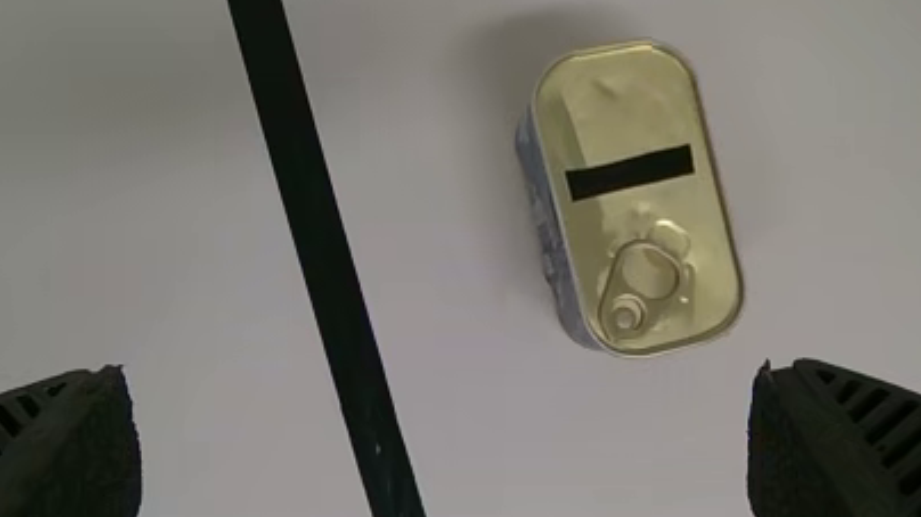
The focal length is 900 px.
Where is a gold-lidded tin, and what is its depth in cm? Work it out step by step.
Position in the image: (641, 208)
Opposite edges: (589, 49), (661, 351)
Size in pixels = √((661 - 589)² + (351 - 49)²) = 310 px
Actual size ≈ 10.0 cm
Depth = focal length × actual size / size in pixels = 900 × 10.0 / 310 = 29.0 cm
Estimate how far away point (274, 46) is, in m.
0.318
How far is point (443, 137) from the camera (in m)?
0.327
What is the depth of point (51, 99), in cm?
30.4
